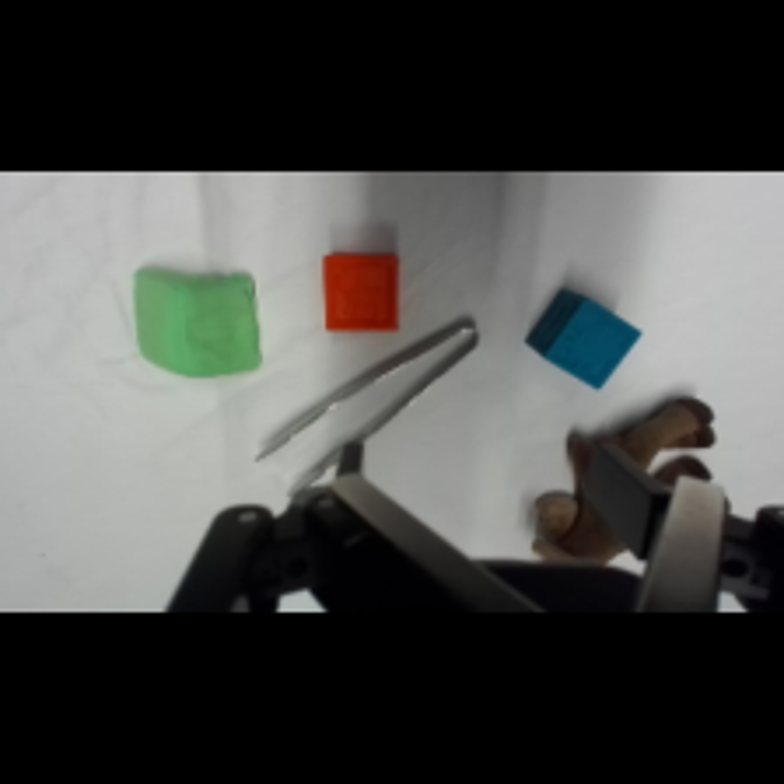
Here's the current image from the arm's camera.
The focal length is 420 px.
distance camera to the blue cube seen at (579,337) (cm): 33.6
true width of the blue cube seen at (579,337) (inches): 2.7
